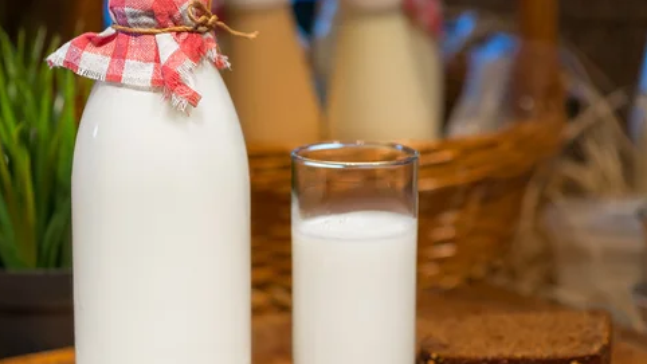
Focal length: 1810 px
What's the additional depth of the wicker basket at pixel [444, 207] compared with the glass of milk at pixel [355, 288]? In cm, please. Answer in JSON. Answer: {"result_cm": 27.0}
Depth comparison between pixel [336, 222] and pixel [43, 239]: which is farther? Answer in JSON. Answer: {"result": "pixel [43, 239]"}
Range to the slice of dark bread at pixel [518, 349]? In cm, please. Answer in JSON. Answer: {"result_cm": 95.0}
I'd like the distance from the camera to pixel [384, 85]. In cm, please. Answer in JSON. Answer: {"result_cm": 118.8}
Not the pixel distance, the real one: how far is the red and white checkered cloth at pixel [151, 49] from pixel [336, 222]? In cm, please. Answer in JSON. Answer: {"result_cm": 12.9}
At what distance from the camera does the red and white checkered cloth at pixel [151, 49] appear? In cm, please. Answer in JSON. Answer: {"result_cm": 84.3}
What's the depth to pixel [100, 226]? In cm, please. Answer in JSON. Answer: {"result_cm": 85.3}
